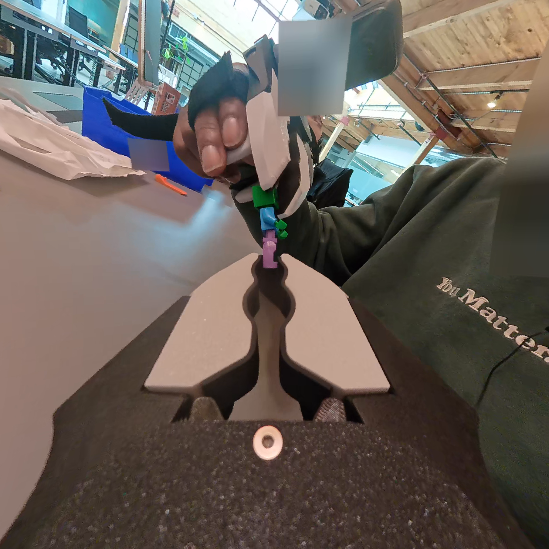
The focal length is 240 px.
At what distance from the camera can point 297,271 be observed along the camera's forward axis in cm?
11.1

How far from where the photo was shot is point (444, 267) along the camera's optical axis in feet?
0.965

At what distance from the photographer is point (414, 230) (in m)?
0.343

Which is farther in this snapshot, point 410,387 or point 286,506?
point 410,387

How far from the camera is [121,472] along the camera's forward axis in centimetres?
4.4

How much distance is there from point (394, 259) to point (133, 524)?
36.2 cm

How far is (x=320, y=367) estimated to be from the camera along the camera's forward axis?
0.225ft

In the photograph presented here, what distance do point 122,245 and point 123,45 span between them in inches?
245.97

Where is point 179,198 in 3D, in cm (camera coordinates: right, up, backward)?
(-20.6, 16.3, -52.5)

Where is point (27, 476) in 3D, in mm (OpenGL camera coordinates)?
(-123, -101, -121)

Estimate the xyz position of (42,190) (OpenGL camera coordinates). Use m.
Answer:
(-0.297, 0.108, -0.309)

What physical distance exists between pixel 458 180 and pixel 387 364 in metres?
0.373

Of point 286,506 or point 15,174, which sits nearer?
point 286,506

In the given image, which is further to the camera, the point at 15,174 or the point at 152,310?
the point at 15,174

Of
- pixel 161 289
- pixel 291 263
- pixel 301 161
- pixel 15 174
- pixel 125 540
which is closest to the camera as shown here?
pixel 125 540

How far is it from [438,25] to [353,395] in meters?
4.900

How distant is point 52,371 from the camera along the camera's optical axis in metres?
0.161

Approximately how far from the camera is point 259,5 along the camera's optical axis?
4.560m

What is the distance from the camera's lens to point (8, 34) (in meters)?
2.549

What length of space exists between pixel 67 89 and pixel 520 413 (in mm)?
1409

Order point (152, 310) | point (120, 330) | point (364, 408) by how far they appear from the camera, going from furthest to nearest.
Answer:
point (152, 310) > point (120, 330) > point (364, 408)

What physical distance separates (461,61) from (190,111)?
5606 mm

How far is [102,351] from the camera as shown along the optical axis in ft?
0.616
